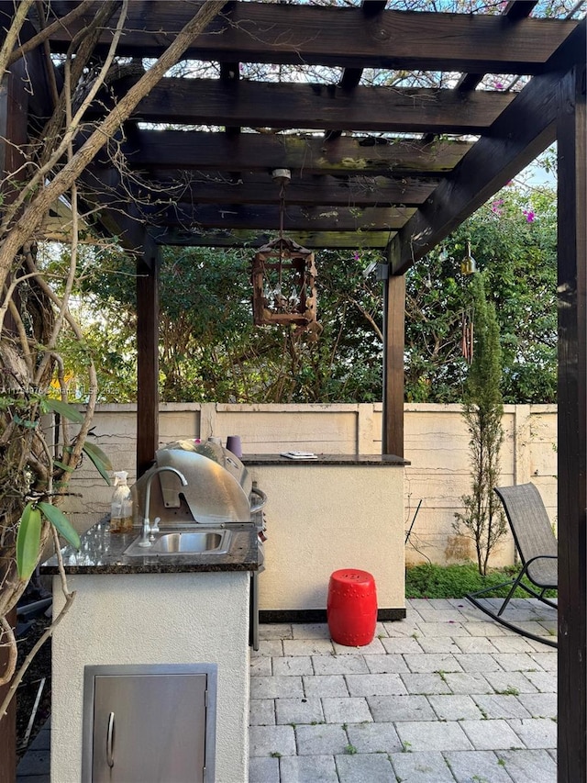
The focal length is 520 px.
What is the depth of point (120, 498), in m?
2.28
